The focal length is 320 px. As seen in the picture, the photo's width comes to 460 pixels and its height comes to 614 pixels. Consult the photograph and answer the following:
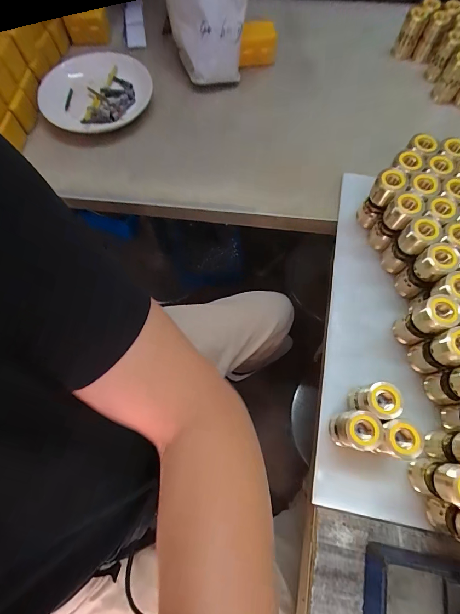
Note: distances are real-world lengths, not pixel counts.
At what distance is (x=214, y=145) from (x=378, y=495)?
0.72 meters

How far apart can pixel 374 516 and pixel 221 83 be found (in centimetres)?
71.4

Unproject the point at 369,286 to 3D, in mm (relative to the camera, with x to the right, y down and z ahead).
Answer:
(212, -31, 488)

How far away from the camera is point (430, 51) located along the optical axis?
0.64 m

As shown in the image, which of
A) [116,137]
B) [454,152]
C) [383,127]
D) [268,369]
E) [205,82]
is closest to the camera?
[454,152]

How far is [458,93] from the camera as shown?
611 mm

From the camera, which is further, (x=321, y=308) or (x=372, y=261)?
(x=321, y=308)

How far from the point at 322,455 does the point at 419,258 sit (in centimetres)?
28.5

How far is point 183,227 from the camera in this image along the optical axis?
1301mm

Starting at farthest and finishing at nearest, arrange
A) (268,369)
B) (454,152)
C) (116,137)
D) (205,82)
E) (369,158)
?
(268,369) → (369,158) → (205,82) → (116,137) → (454,152)

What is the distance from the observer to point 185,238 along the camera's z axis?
132.1 cm

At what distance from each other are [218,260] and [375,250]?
878 mm

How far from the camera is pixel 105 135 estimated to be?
0.56 meters

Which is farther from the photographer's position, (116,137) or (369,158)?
(369,158)

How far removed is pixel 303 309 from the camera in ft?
4.13

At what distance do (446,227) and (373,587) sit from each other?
431 millimetres

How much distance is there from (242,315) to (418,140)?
0.39 metres

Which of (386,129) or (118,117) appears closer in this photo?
(118,117)

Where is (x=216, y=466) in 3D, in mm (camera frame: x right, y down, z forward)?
(-9, 102, 205)

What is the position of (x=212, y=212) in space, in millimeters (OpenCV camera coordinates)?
(-29, -158, 542)

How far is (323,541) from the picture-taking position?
38.0cm

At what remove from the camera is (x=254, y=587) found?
16.9 centimetres

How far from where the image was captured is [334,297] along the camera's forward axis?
0.48 m
